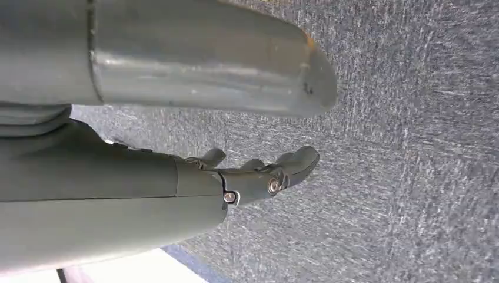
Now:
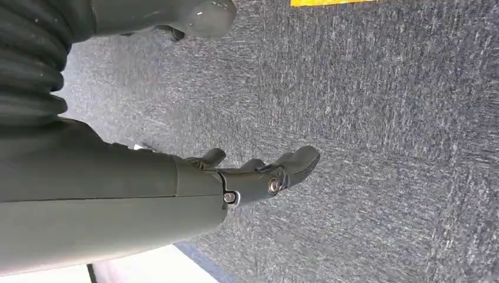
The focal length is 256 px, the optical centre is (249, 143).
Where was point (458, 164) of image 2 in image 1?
[409, 147]
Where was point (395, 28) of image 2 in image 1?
[353, 22]
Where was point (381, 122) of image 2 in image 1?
[343, 110]
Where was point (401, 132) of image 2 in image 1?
[361, 120]
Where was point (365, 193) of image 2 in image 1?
[330, 177]
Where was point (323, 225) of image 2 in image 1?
[294, 210]
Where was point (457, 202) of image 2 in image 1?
[409, 181]
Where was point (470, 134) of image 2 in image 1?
[418, 119]
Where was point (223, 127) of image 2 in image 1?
[196, 119]
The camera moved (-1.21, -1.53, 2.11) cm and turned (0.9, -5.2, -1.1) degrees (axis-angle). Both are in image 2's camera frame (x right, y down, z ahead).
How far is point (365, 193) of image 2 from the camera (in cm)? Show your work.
Match in image 1: (330, 177)
Lens distortion: small
With the camera's turn undone = (330, 177) rotated by (-0.9, 5.2, 1.1) degrees = (356, 184)
Disparity in x = 356 - 365 = -9 px, too small to triangulate
Depth by eye ≈ 57.5 cm
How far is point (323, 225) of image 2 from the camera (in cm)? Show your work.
Match in image 1: (294, 210)
Lens distortion: small
With the camera's turn undone = (294, 210) rotated by (-0.9, 5.2, 1.1) degrees = (317, 217)
Disparity in y = 217 - 225 = -8 px, too small to triangulate
Depth by eye ≈ 67.4 cm
